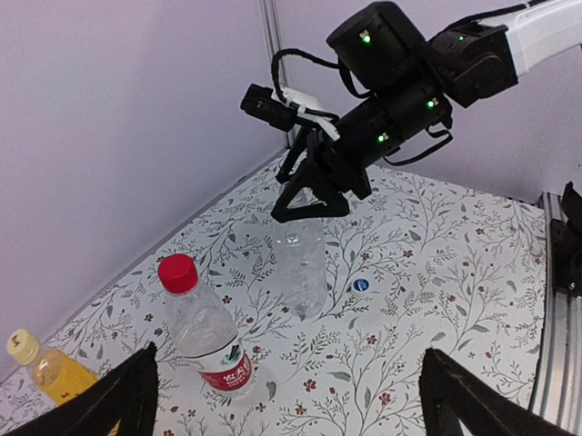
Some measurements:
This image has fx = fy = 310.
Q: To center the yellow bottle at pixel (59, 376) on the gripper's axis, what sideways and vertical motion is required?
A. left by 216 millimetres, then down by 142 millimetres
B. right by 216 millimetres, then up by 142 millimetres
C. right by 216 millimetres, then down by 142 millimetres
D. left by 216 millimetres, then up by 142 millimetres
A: A.
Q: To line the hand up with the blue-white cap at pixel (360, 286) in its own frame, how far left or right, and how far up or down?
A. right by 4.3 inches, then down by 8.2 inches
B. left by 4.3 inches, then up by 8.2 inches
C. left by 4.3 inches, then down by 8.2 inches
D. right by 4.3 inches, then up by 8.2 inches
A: A.
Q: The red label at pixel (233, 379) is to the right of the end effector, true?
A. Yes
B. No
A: B.
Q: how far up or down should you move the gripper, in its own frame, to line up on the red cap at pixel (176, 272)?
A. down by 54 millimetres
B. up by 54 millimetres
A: A.
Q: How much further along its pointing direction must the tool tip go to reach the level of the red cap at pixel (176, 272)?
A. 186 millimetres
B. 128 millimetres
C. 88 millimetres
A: B.
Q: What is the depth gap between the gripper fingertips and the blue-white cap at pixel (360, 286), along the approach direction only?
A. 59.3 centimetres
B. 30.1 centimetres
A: B.
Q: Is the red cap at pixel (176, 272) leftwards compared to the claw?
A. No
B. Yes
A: B.
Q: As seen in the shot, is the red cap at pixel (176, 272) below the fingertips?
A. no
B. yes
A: A.
